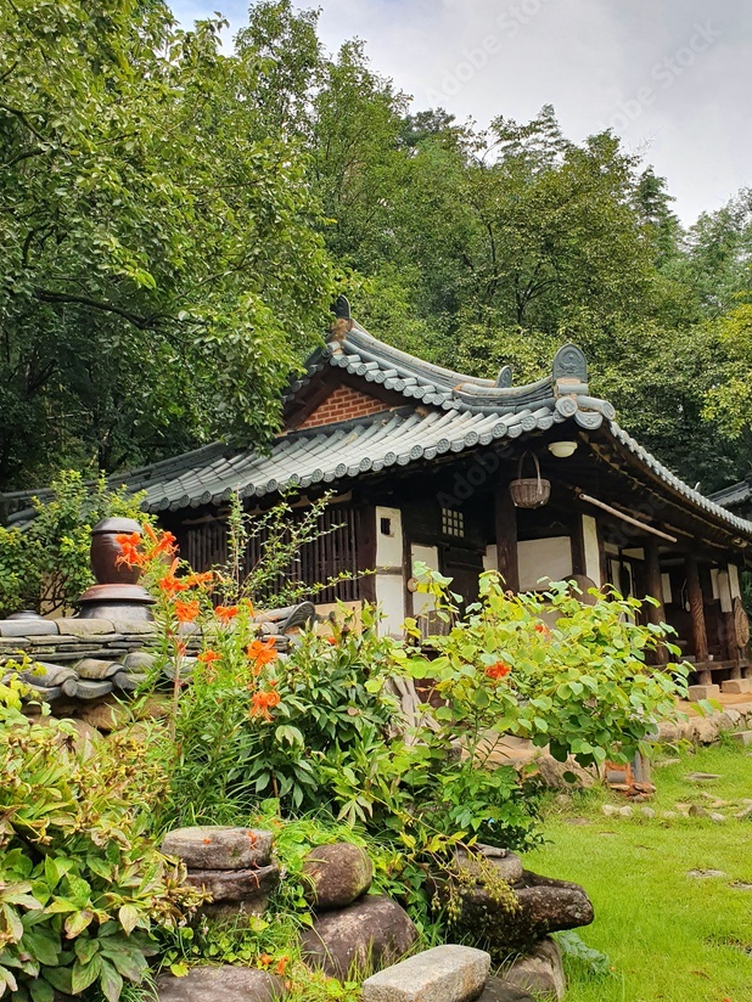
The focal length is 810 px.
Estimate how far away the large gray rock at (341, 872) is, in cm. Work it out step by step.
Opposite edges: (303, 875), (372, 875)
Physical size ≈ 28.7 cm
Size in pixels = 372 - 303 = 69 px
Distance = focal length × physical size / size in pixels = 810 × 28.7 / 69 = 336.9 cm
